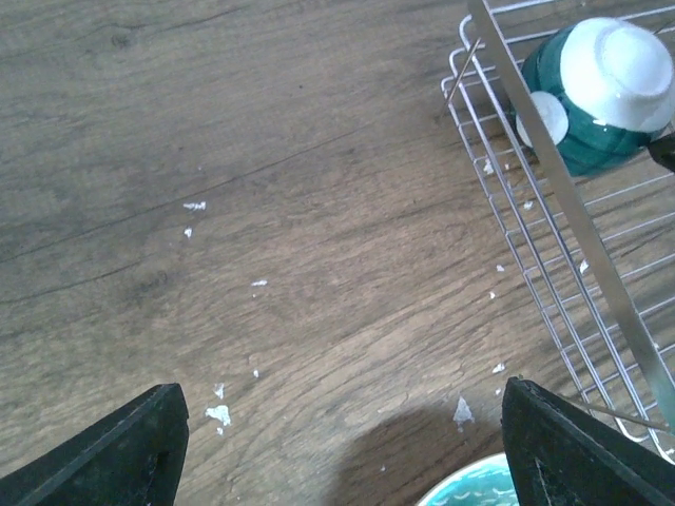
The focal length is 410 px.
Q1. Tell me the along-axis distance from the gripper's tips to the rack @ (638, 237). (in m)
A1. Projected onto the approach axis, the distance from the fingertips to the rack @ (638, 237) comes to 0.254 meters.

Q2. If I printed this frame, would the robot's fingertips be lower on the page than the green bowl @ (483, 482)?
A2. No.

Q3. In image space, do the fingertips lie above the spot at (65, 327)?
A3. No.

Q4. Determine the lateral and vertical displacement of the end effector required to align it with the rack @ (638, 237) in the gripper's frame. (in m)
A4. The in-plane displacement from the gripper axis to the rack @ (638, 237) amounts to 0.254 meters right and 0.061 meters down.

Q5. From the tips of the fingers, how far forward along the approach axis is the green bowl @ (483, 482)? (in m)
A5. To be level with the green bowl @ (483, 482), the gripper must still advance 0.087 meters.

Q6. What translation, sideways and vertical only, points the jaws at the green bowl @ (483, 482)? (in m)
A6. For a straight-on approach to the green bowl @ (483, 482), shift the end effector 0.081 meters right and 0.145 meters down.

